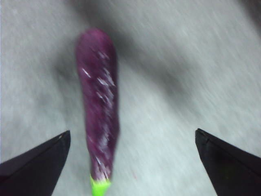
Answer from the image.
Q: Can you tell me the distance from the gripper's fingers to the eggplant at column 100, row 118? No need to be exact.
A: 6 cm
